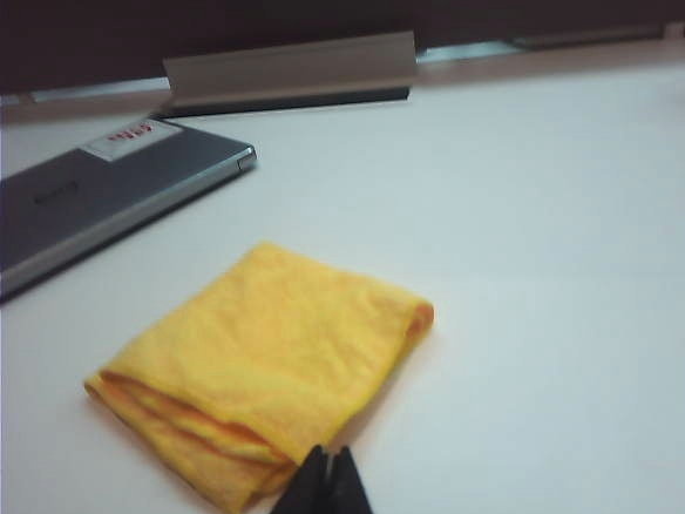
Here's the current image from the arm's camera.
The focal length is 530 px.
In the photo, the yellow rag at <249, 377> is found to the left of the gripper.
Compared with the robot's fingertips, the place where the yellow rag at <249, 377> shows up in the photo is higher.
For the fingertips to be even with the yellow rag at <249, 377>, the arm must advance 14.2 cm.
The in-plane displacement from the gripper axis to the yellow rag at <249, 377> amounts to 6.3 cm left and 11.5 cm down.
